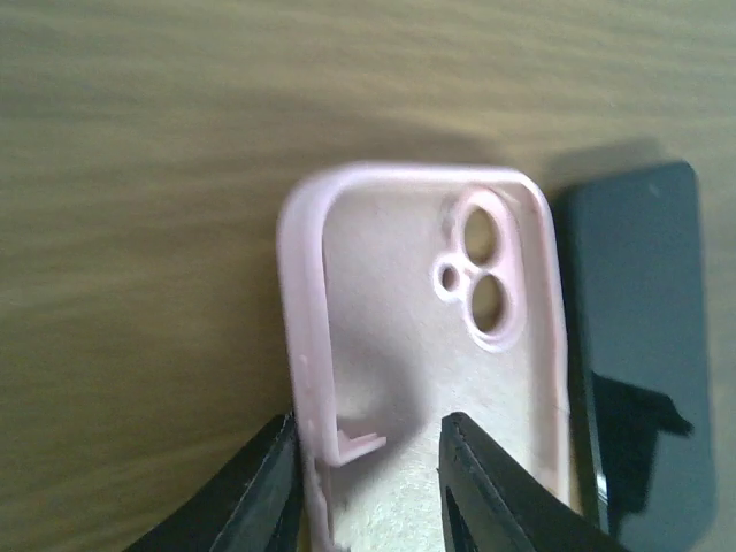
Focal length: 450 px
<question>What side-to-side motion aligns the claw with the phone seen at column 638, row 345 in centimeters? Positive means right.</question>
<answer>+8.8</answer>
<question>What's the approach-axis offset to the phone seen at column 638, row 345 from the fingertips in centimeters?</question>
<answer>5.1</answer>
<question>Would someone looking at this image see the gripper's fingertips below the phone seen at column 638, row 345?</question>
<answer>yes</answer>
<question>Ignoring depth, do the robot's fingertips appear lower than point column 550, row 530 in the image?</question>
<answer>no</answer>
